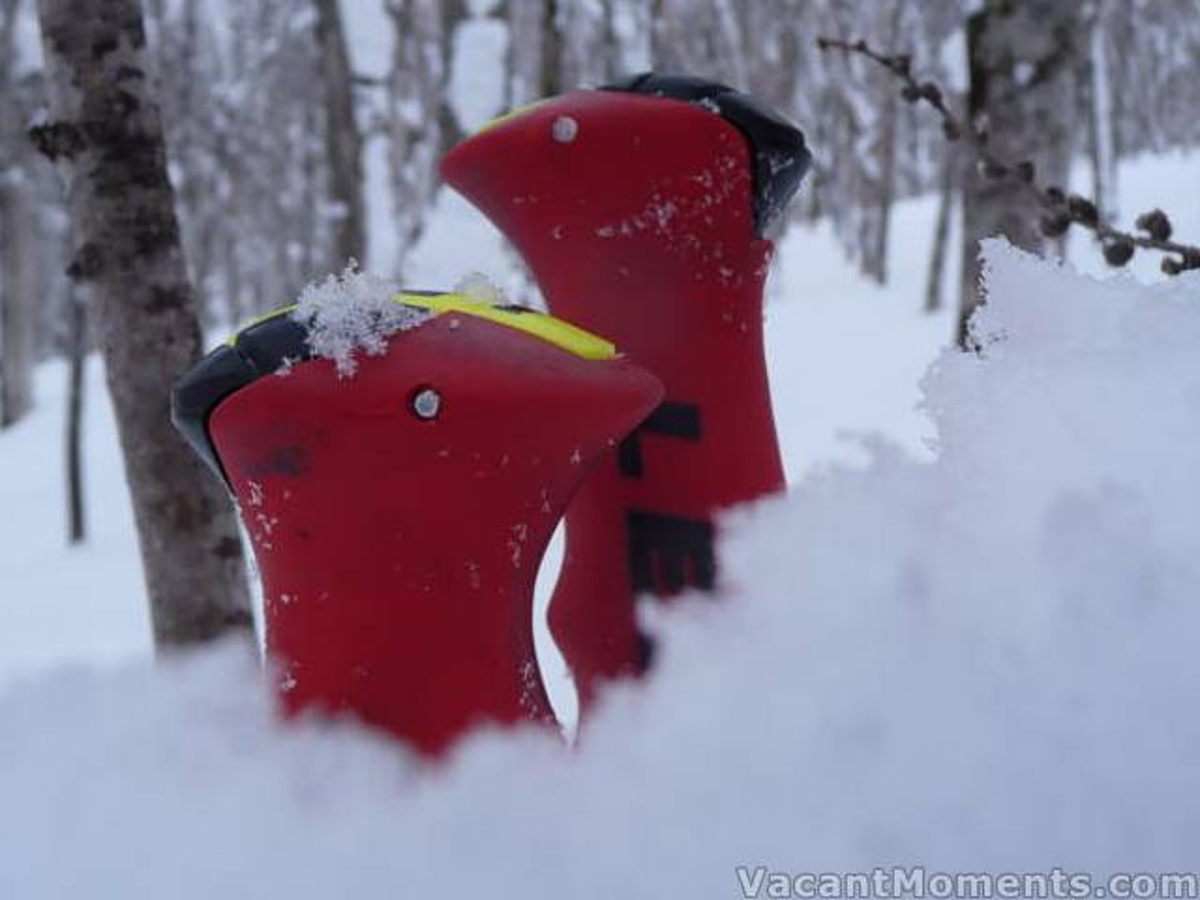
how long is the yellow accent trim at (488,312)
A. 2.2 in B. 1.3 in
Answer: A
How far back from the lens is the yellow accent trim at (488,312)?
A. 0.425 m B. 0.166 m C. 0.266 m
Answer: C
